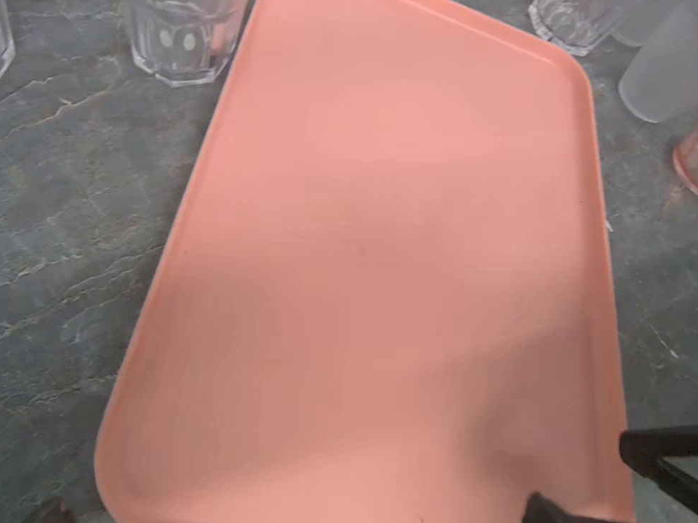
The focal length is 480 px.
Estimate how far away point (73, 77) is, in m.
0.28
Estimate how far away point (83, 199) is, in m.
0.26
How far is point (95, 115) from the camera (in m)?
0.28
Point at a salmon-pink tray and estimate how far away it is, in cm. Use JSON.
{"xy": [369, 377], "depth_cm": 25.4}
